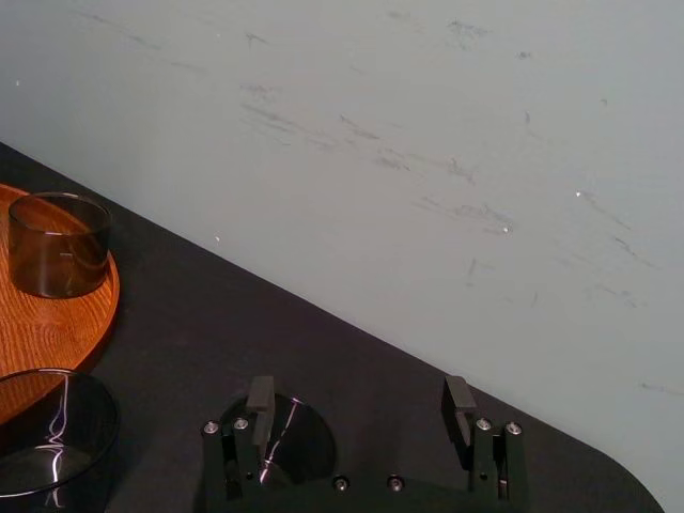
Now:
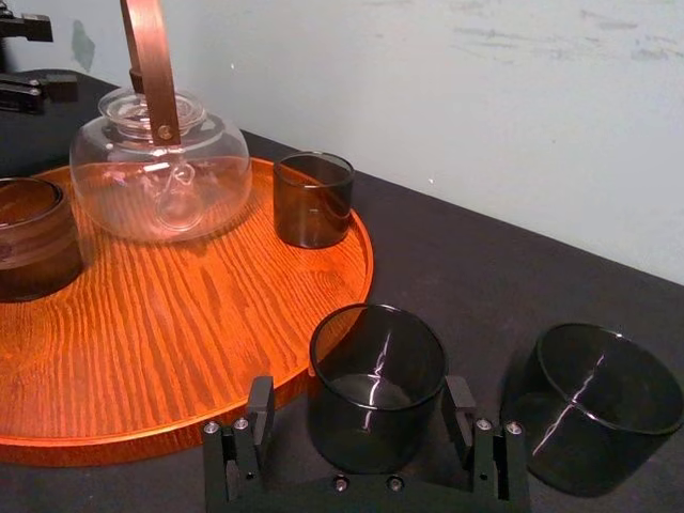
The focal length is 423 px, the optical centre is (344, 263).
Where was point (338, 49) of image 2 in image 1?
[134, 96]
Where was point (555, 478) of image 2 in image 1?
out of view
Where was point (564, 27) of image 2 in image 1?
[329, 126]
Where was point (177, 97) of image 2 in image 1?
out of view
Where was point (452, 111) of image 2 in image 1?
[238, 177]
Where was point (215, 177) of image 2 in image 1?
out of view
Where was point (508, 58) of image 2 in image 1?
[286, 141]
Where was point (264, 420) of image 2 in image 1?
on the gripper
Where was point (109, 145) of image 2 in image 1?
out of view
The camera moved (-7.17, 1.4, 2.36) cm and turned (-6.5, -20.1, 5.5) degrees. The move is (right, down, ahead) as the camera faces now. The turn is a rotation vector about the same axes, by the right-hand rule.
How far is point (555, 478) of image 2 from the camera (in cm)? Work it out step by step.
Same point in image 1: out of view, so can't triangulate
Estimated depth ≈ 20.3 cm
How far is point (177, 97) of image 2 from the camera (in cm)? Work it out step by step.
Same point in image 1: out of view, so can't triangulate
Estimated depth ≈ 34.9 cm
